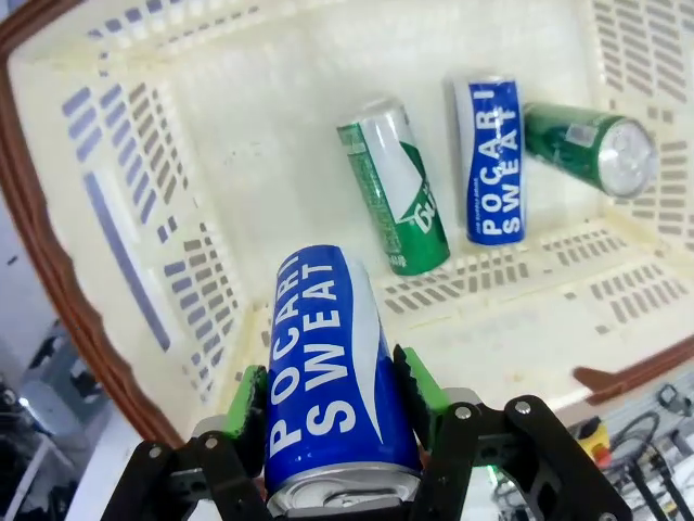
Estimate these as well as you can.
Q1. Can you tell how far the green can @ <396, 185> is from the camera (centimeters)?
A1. 27.3

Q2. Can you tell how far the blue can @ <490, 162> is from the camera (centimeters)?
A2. 27.1

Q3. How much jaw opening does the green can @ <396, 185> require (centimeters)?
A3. 5.0

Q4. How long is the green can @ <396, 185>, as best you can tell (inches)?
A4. 5.1

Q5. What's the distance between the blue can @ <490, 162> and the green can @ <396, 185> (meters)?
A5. 0.074

